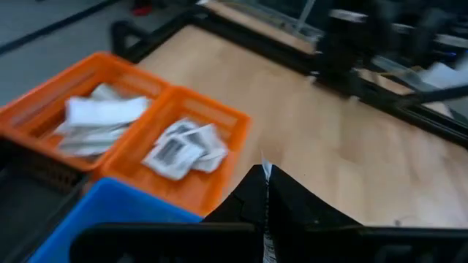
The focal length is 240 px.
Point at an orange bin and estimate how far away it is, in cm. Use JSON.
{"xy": [194, 193], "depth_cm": 28.2}
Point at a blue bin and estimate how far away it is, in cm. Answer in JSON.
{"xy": [114, 203], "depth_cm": 22.2}
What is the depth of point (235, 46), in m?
0.534
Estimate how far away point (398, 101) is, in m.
0.525
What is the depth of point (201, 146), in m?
0.310
